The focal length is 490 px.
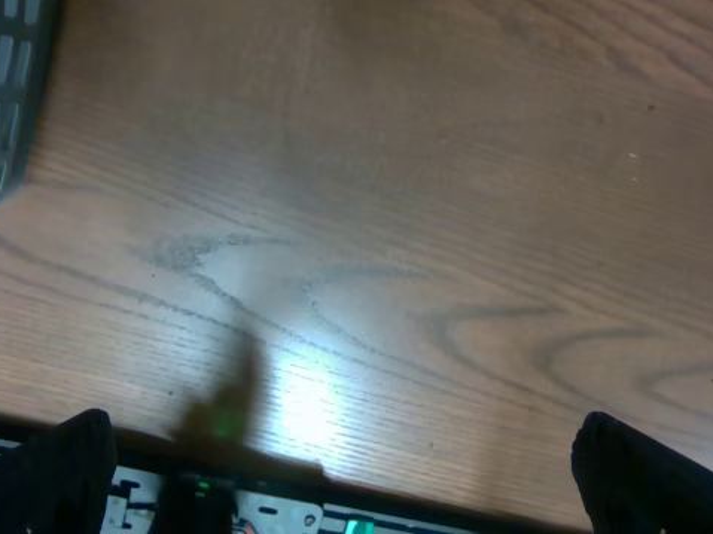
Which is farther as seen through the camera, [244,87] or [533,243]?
[533,243]

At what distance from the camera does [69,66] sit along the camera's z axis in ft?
1.031

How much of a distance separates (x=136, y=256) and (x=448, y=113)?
0.250m

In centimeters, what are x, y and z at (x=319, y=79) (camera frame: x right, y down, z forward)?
(-2.6, -12.9, 33.2)

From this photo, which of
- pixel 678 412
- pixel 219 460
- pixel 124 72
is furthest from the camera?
pixel 678 412

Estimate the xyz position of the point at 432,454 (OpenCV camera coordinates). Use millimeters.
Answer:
(66, 163, 422)

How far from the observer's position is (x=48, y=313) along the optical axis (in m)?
0.355

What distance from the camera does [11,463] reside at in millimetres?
68

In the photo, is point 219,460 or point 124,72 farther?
point 219,460

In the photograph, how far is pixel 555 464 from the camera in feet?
1.439

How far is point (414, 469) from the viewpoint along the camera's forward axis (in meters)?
0.424

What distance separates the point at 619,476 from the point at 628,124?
0.351 m

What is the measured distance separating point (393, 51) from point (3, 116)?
0.808 ft

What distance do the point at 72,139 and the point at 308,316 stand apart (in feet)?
0.689

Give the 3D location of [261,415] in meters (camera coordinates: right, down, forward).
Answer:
(-0.079, 0.122, 0.395)

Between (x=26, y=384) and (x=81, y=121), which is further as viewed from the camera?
(x=26, y=384)

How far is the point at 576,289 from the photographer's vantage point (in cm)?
39.4

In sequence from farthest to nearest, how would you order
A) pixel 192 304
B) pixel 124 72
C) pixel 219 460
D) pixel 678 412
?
pixel 678 412
pixel 219 460
pixel 192 304
pixel 124 72

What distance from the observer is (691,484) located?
6.8 centimetres

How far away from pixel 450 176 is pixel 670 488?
306 millimetres

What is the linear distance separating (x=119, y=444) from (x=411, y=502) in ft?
0.840

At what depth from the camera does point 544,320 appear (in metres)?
0.398

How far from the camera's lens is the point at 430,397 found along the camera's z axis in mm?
406
